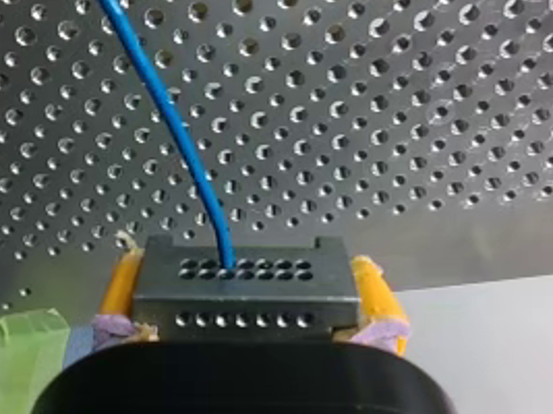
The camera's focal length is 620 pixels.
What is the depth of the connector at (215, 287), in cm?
11.2
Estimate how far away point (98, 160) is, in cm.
33.0
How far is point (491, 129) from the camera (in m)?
0.320
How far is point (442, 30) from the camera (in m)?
0.288
